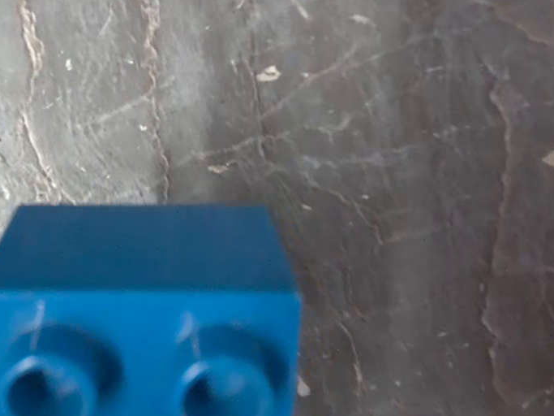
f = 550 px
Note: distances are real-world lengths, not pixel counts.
What's the straight distance from point (195, 18) over to point (209, 396)? Answer in a sentence.
My estimate is 3.2 in.
What's the z-distance of point (176, 251) from the camera? Answer in a sentence.
I'd say 2.6 in.
Which sits closer to the camera, point (511, 405) or point (165, 125), in this frame? Answer in a sentence.
Pretty sure it's point (165, 125).
For this image, determine the depth of point (339, 9). Tell me briefly.
Looks like 4.9 in.
Need depth of point (153, 262) from the camera. Answer in a sentence.
It's roughly 2.5 in from the lens.
Point (195, 18) and point (209, 396): which is further from the camera? Tell me briefly.
Point (195, 18), by depth.
how far is it point (511, 405) to point (339, 9)
Answer in a sentence.
That's roughly 3.9 in.
